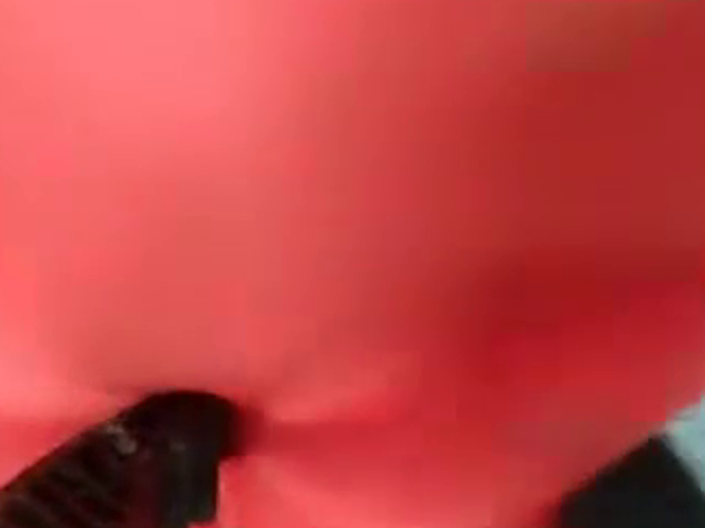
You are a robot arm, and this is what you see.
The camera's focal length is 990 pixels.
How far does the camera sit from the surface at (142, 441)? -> Roughly 115 millimeters.
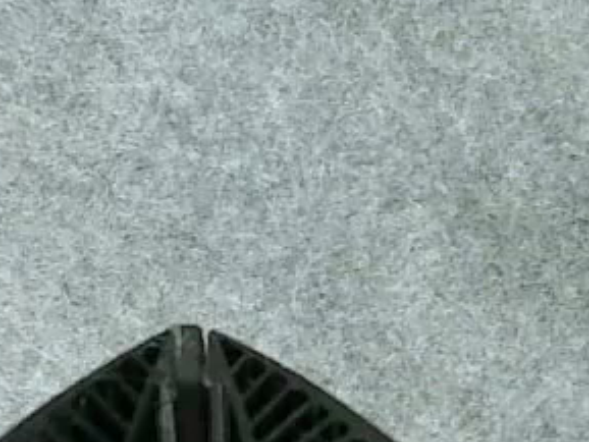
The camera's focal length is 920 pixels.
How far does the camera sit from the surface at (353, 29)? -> Roughly 240 millimeters.
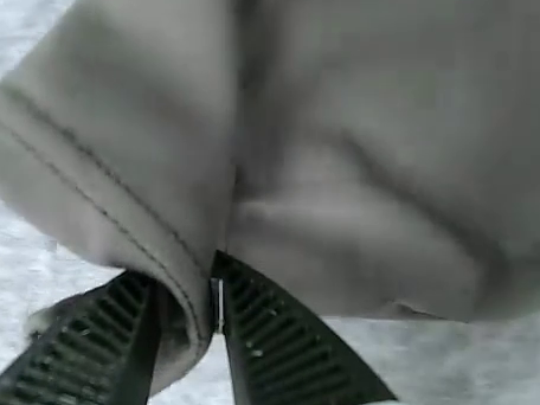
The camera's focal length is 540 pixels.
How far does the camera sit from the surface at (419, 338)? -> Roughly 215 millimeters.
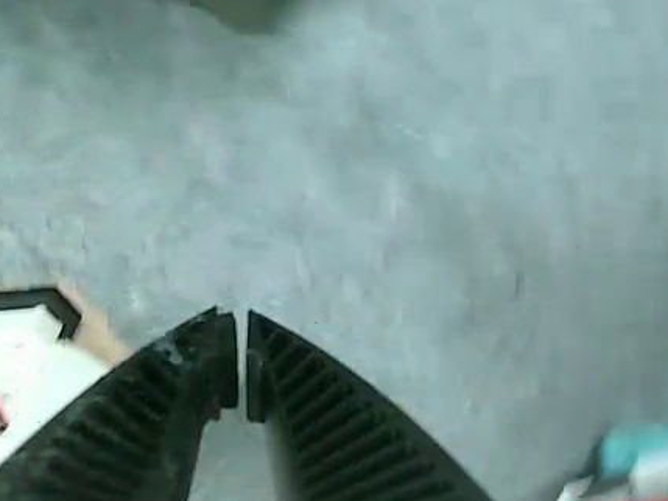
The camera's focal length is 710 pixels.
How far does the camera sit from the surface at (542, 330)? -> Roughly 239 millimeters.
